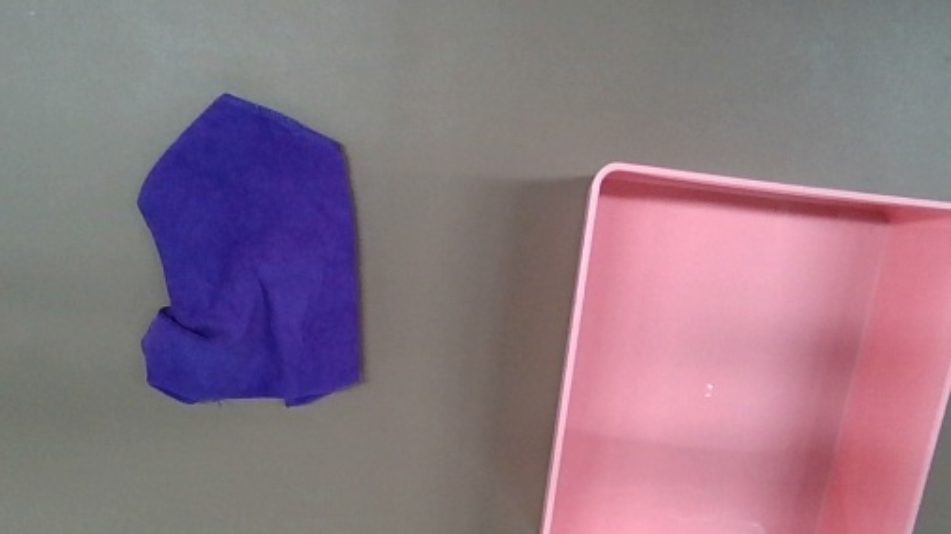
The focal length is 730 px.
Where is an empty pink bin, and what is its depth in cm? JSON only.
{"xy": [752, 410], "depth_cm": 56.2}
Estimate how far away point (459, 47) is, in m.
0.510
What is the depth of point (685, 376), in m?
0.558
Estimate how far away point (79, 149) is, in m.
0.534
